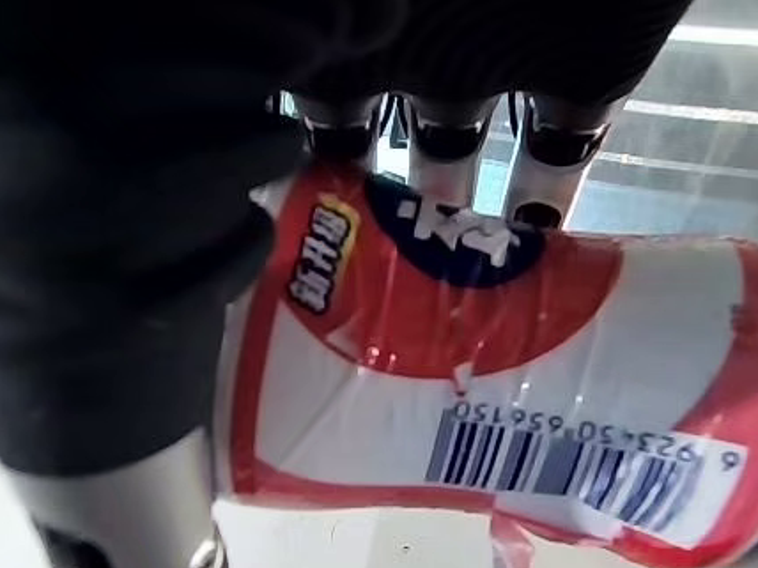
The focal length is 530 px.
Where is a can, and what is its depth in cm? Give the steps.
Location: (603, 390)
Opposite edges: (498, 516), (545, 231)
Span in the image = √((545 − 498)² + (516 − 231)²) = 289 px
Real span ≈ 5.2 cm
Depth = focal length × real span / span in the image = 530 × 5.2 / 289 = 9.5 cm
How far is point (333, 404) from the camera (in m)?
0.088
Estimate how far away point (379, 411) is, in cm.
8.9
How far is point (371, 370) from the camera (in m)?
0.087
